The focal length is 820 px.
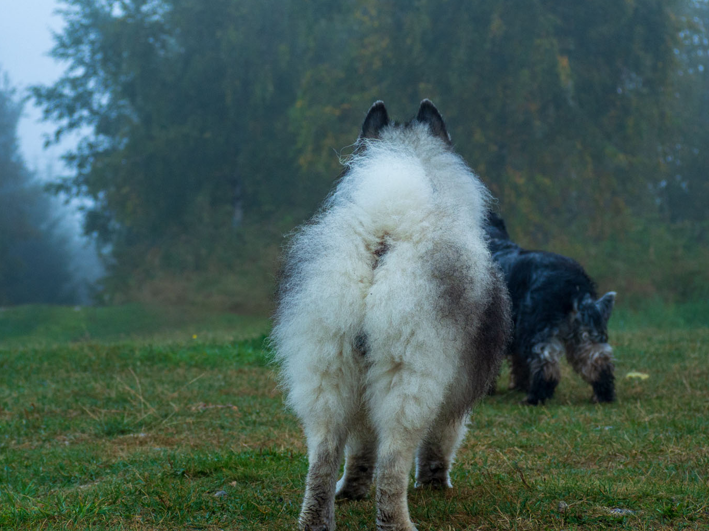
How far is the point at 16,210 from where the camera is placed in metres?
42.9

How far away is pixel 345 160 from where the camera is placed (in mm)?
4242

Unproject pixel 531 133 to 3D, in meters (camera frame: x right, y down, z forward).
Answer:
(4.37, -3.28, 20.75)

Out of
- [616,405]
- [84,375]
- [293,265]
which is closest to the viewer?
[293,265]

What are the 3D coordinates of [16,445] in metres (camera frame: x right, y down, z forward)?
(-2.54, 1.35, 5.95)

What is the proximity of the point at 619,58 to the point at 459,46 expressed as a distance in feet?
13.3

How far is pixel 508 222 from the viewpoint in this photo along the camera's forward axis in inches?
835

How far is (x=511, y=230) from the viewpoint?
2114 centimetres

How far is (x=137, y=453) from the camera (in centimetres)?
552

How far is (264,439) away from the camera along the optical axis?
19.6ft

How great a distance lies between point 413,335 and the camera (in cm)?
344

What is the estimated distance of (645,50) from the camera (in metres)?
20.4

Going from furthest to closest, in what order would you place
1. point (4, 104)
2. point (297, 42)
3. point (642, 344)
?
1. point (4, 104)
2. point (297, 42)
3. point (642, 344)

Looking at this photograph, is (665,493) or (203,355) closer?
(665,493)

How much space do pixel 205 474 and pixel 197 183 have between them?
81.0 ft

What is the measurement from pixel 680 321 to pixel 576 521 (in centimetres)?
1153

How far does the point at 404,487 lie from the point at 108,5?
32313 millimetres

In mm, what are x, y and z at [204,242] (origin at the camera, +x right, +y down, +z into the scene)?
(-5114, -772, 27618)

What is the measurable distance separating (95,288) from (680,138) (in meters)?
23.6

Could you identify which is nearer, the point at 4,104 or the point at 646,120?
the point at 646,120

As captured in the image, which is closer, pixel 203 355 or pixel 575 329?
pixel 575 329

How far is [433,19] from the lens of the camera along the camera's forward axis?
20393 millimetres

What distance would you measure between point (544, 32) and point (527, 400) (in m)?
14.2
